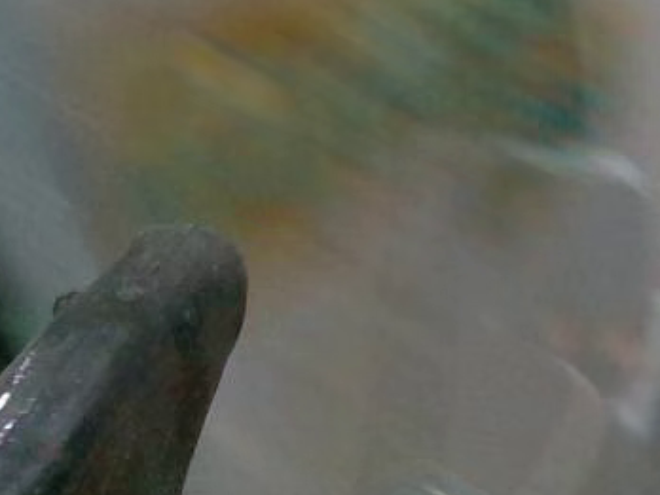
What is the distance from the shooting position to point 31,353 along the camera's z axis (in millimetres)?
72

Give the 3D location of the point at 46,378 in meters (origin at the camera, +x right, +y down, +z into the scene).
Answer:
(-0.024, 0.011, 0.068)

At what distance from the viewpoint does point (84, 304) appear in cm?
7.5

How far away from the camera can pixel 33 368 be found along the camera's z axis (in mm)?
70

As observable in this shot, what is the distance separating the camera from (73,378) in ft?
0.225

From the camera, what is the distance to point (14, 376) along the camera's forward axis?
7.0cm

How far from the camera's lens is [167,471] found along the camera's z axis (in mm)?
77

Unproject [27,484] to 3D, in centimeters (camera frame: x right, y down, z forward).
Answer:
(-2.2, 1.8, 6.0)

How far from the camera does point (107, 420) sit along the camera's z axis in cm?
6.8

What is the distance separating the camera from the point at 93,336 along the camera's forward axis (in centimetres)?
7.3

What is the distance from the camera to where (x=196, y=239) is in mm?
97
